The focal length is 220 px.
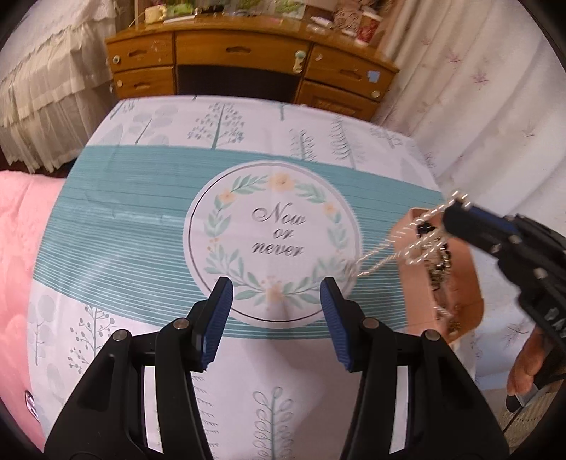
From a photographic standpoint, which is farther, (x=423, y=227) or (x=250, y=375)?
(x=423, y=227)

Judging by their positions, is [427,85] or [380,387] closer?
[380,387]

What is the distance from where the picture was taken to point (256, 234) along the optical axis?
0.233 m

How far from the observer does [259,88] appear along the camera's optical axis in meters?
0.736

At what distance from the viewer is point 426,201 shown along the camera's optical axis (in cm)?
31.9

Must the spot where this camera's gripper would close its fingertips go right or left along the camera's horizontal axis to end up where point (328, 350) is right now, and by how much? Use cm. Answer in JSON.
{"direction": "right", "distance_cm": 5.1}

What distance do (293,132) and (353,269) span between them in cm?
22.7

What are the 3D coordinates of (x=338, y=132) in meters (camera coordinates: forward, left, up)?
(0.353, -0.109, 0.160)

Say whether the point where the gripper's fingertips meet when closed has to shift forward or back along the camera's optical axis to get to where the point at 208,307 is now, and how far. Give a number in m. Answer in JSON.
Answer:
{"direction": "back", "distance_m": 0.043}

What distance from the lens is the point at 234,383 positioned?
0.514ft

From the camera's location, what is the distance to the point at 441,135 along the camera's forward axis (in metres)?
0.469

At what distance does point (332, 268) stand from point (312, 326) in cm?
6.8

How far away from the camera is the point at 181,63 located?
615 mm

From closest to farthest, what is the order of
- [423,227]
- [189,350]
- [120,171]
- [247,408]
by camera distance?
1. [189,350]
2. [247,408]
3. [120,171]
4. [423,227]

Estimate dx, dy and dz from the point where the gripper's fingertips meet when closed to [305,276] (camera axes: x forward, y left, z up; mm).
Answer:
(90, -30, -21)

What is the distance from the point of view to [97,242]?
0.189m

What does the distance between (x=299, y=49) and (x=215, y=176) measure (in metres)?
0.656

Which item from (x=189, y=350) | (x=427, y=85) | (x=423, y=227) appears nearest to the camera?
(x=189, y=350)

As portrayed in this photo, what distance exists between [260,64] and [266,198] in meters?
0.674

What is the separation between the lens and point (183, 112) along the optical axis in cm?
31.2

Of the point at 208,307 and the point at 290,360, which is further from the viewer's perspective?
the point at 290,360

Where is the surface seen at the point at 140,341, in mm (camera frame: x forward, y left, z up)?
(64, 55, -47)

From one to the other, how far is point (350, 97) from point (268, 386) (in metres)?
0.927

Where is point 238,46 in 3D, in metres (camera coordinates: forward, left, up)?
(0.577, 0.138, 0.625)

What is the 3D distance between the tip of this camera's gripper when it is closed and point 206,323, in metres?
0.061

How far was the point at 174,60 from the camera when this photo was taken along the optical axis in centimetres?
59.8

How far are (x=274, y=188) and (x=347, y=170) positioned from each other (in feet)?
0.401
